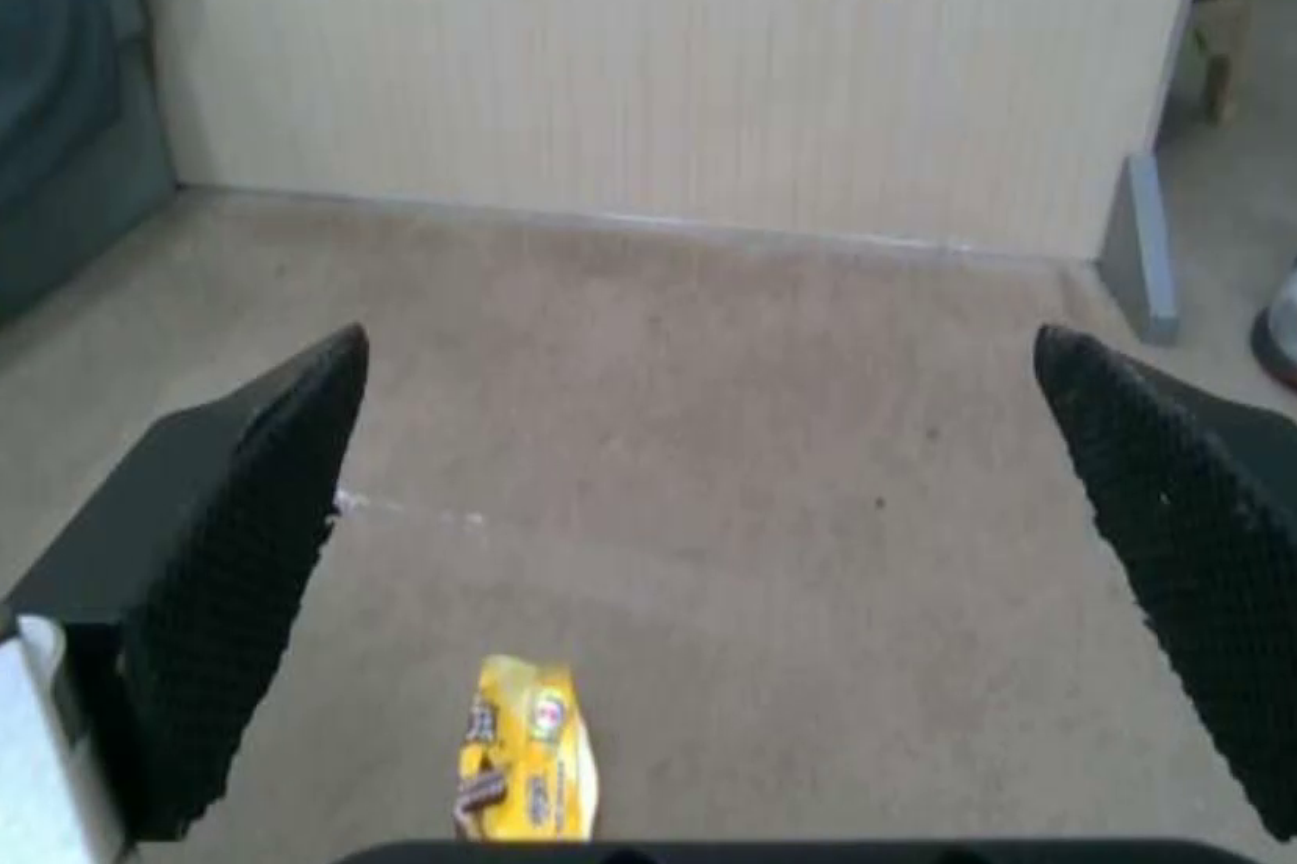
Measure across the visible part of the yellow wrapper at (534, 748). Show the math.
Physical span: about 7.6 cm
Edge pixels: (462, 748), (589, 748)
Span in pixels = 589 - 462 = 127 px
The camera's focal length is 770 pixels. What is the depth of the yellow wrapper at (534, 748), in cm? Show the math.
Distance from the camera = focal length * physical span / span in pixels = 770 * 7.6 / 127 = 46.1 cm
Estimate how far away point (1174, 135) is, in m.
1.17
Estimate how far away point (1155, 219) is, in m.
0.78
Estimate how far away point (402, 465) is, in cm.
66.2
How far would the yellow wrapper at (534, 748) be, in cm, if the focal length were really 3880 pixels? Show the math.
Distance from the camera = focal length * physical span / span in pixels = 3880 * 7.6 / 127 = 232.2 cm
